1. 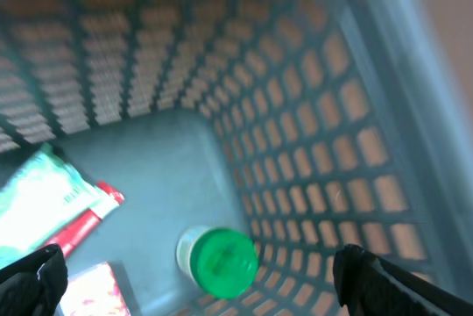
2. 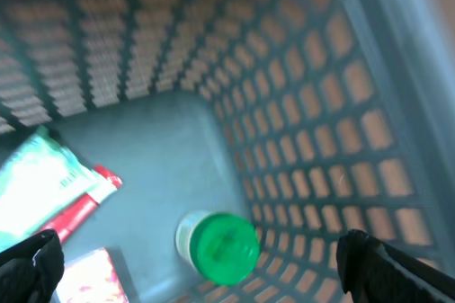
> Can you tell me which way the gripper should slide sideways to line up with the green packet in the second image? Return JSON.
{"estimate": "left"}
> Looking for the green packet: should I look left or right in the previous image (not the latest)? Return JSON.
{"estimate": "left"}
